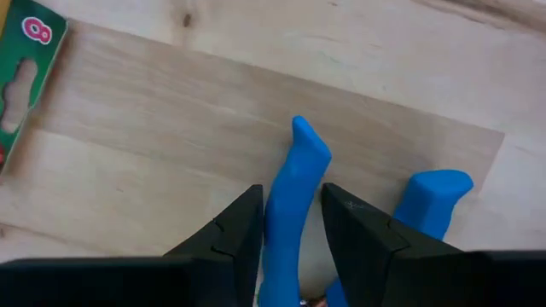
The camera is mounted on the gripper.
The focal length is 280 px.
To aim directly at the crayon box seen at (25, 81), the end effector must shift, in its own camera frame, up.
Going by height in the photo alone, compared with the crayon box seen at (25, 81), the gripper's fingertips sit lower.
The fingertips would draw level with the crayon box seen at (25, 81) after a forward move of 0.9 cm.
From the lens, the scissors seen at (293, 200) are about 10.1 cm away.
